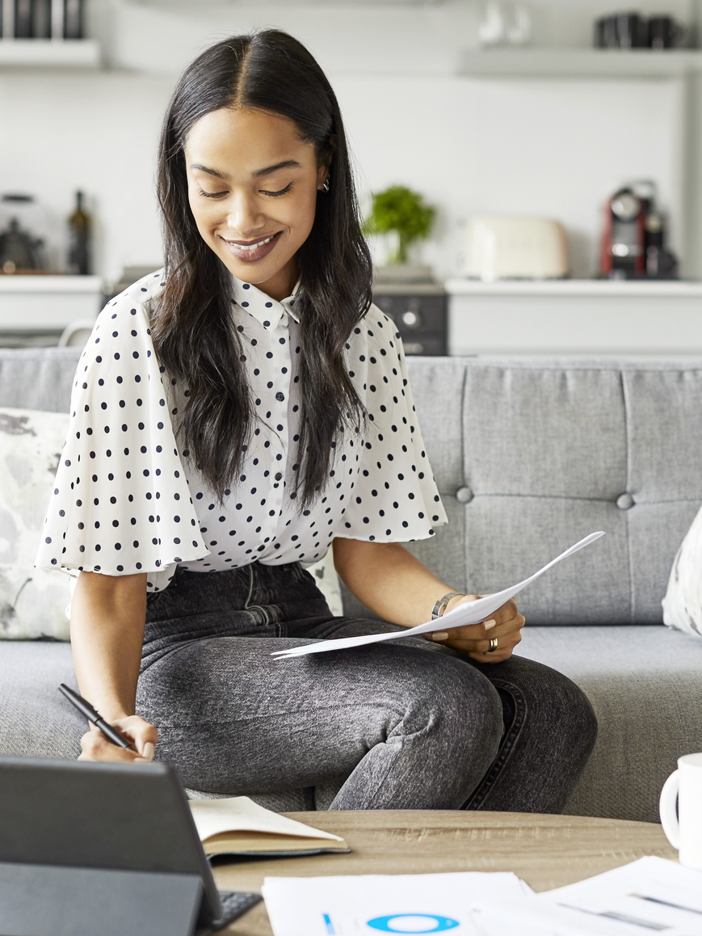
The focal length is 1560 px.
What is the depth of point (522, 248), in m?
5.15
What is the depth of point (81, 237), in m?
5.18
